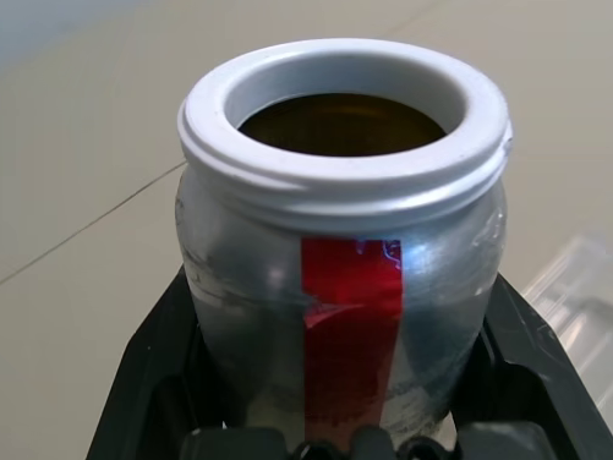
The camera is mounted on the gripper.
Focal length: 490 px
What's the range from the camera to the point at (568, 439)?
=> The point at (568, 439) lies at roughly 65 mm from the camera.
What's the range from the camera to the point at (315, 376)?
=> The point at (315, 376) lies at roughly 71 mm from the camera.
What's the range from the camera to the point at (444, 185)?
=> The point at (444, 185) lies at roughly 61 mm from the camera.
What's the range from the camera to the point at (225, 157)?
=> The point at (225, 157) lies at roughly 62 mm from the camera.
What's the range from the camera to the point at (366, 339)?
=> The point at (366, 339) lies at roughly 66 mm from the camera.
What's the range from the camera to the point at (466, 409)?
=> The point at (466, 409) lies at roughly 90 mm from the camera.
